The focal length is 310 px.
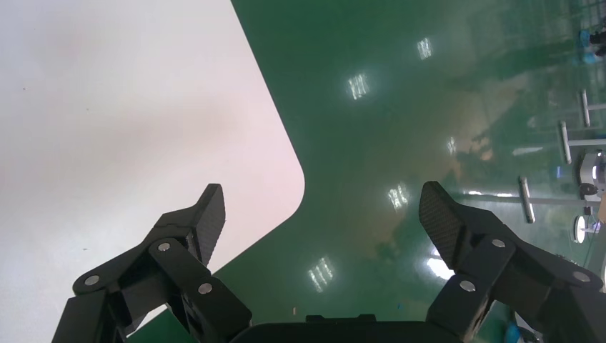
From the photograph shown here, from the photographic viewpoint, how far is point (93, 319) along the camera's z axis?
0.240ft
